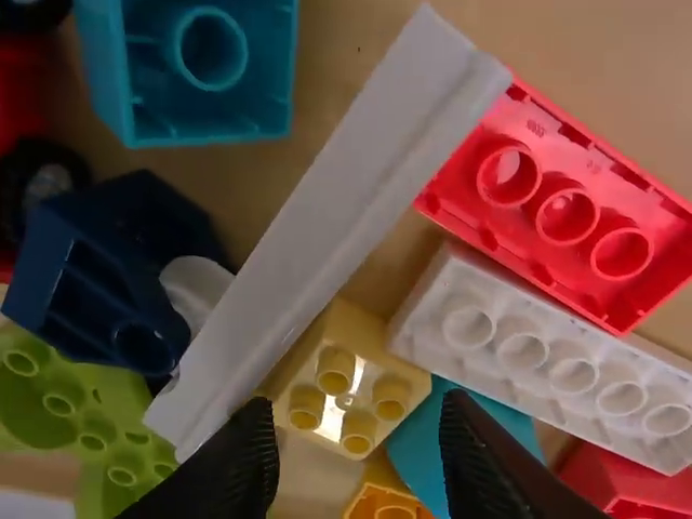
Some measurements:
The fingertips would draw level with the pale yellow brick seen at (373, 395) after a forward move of 13 millimetres.
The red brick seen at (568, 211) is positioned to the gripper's right.
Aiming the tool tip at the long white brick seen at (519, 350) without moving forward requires 42 millimetres right and 5 millimetres up.
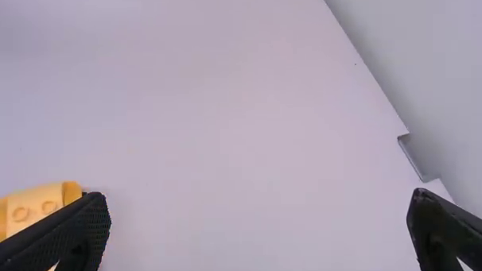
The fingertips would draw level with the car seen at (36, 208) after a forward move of 83 millimetres.
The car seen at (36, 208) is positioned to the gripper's left.
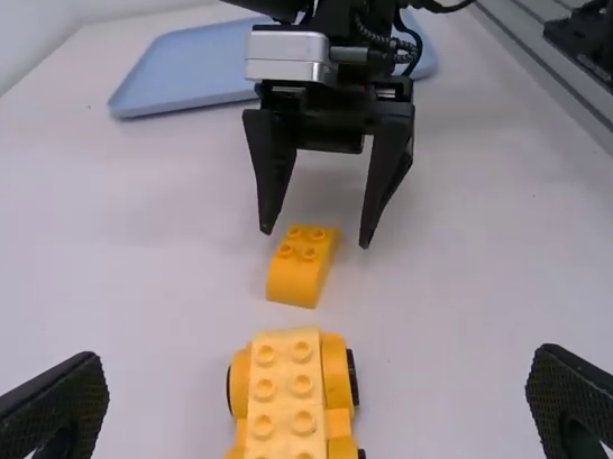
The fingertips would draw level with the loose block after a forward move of 152 millimetres.
